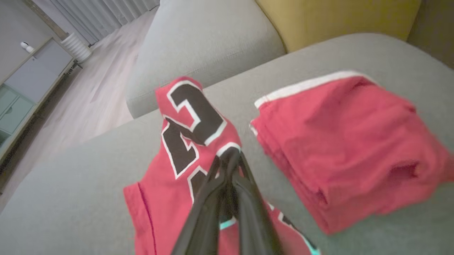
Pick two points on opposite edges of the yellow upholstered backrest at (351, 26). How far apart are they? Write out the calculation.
True size ≈ 33.9 cm
Opposite edges: (274, 26), (411, 26)
Size in the image = 411 - 274 = 137 px
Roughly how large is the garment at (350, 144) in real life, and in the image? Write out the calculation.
True size ≈ 15.6 cm
Opposite edges: (304, 81), (397, 208)
Size in the image = √((397 - 304)² + (208 - 81)²) = 157 px
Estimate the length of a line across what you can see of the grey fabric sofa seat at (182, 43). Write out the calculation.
True size ≈ 49.8 cm
Opposite edges: (135, 64), (261, 11)
Size in the image = √((261 - 135)² + (64 - 11)²) = 137 px
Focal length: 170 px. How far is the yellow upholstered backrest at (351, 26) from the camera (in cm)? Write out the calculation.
Distance = focal length · true size / size in the image = 170 · 33.9 / 137 = 42.1 cm
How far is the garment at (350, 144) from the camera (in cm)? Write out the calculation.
Distance = focal length · true size / size in the image = 170 · 15.6 / 157 = 16.9 cm
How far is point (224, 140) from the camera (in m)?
0.09
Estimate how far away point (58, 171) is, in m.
0.43
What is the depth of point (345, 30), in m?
0.40
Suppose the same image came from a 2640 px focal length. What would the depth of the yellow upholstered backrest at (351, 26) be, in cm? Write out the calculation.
Distance = focal length · true size / size in the image = 2640 · 33.9 / 137 = 653.3 cm
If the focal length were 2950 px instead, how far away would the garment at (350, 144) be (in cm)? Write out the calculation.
Distance = focal length · true size / size in the image = 2950 · 15.6 / 157 = 293.1 cm
